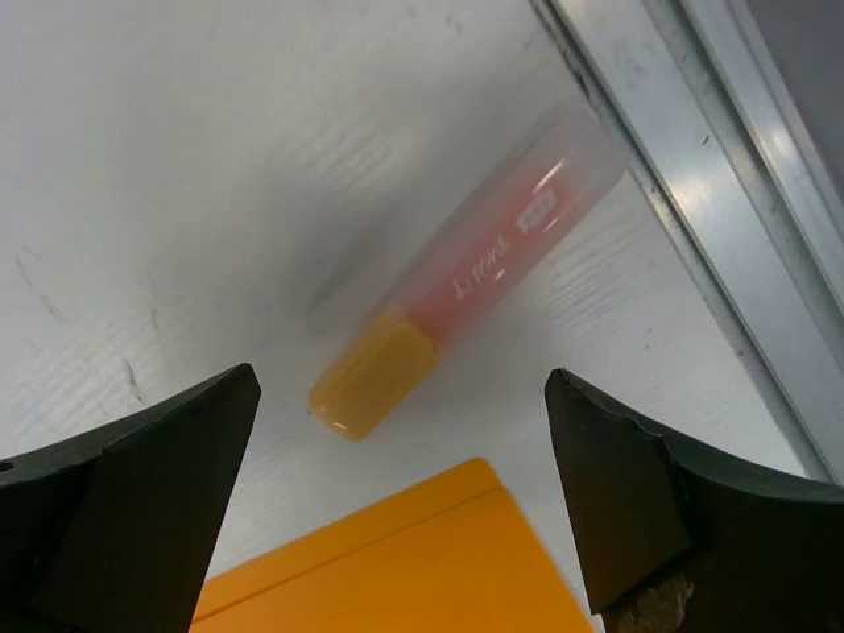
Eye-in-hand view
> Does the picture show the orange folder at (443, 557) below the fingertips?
Yes.
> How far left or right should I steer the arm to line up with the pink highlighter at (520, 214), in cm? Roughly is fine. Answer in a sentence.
The left-right offset of the pink highlighter at (520, 214) with respect to the end effector is 3 centimetres right.
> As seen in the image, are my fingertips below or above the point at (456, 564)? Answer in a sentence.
In the image, the fingertips are above the point at (456, 564).
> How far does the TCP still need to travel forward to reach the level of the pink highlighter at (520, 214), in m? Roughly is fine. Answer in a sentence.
For the fingertips to be even with the pink highlighter at (520, 214), the arm must advance 0.04 metres.
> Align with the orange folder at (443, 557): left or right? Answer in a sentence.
The orange folder at (443, 557) is positioned to the gripper's right.
